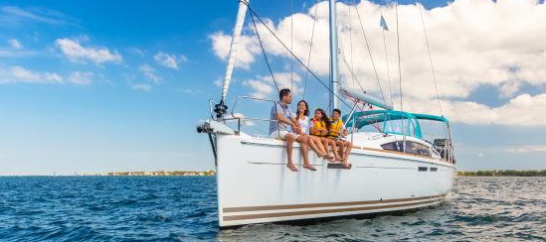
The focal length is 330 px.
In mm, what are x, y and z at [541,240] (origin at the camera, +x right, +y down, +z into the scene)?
(4429, 1989, 5907)

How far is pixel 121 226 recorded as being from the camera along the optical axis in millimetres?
6979

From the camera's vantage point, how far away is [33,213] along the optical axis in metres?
9.00

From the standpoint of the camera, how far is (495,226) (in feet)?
23.8

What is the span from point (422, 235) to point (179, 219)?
5320 millimetres

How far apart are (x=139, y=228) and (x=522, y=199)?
14595 mm

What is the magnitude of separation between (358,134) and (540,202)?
8.31 m

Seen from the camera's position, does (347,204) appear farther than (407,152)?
No

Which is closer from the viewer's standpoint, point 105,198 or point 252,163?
point 252,163

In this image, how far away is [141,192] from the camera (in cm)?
1879

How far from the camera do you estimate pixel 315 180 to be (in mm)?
6513

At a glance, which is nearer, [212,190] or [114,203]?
[114,203]

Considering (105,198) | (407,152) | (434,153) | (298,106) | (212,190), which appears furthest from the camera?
(212,190)

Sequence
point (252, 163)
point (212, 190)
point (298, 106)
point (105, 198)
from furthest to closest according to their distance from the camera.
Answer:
1. point (212, 190)
2. point (105, 198)
3. point (298, 106)
4. point (252, 163)

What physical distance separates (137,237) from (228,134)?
2535mm

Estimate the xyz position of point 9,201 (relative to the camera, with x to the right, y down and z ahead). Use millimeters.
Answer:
(-10798, 3329, 12653)

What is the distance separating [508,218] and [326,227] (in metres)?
4.86

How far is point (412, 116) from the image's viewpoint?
10.6 metres

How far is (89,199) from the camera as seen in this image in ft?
44.9

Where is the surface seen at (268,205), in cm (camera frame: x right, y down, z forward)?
(-11, 157, 611)

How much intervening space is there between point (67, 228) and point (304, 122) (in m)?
5.48

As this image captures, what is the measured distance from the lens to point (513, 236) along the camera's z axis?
20.2ft

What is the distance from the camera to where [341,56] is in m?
9.77
